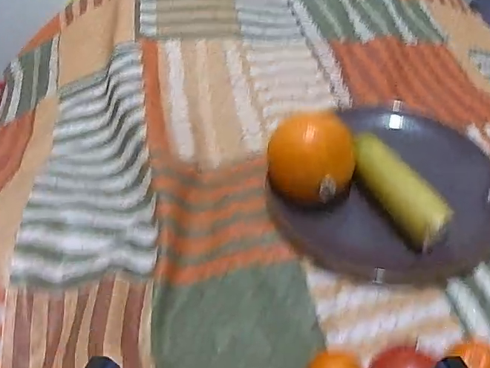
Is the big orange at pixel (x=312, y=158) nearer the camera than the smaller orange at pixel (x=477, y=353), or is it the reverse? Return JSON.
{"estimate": "smaller orange"}
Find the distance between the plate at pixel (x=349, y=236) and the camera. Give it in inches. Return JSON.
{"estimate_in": 12.9}
